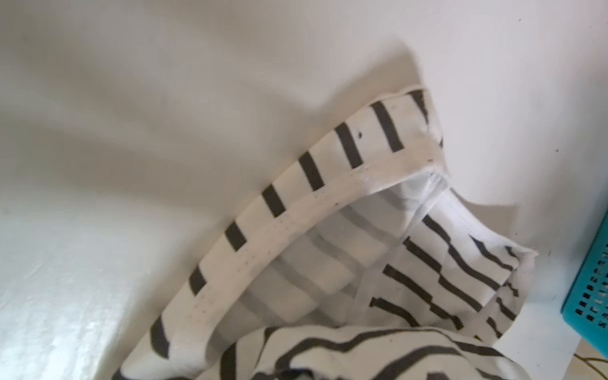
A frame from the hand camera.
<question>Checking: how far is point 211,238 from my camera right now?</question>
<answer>Roughly 5.1 inches</answer>
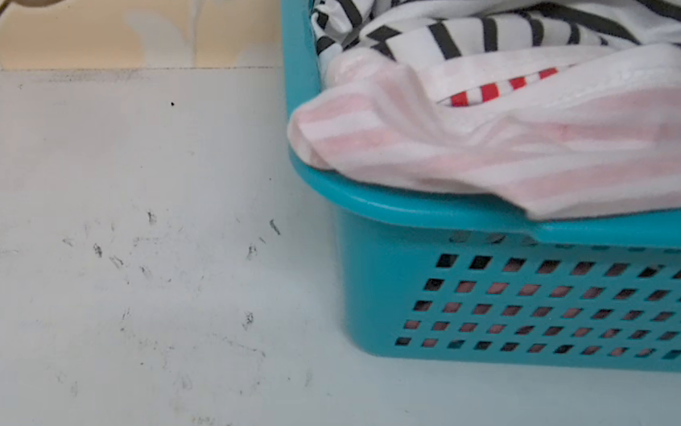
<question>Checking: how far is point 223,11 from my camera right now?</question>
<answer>Roughly 18.1 inches</answer>
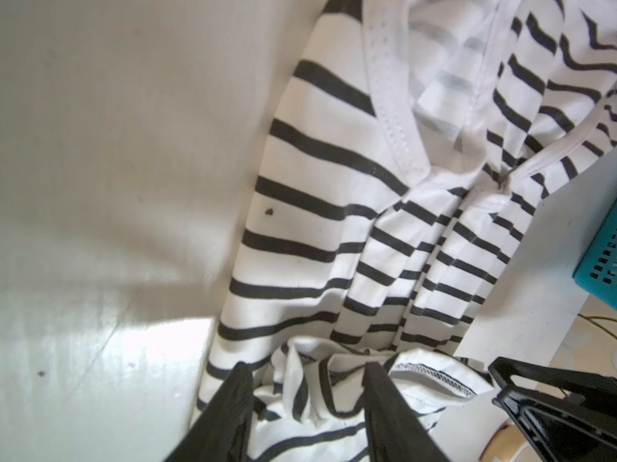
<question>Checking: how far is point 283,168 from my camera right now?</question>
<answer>Roughly 3.5 inches</answer>
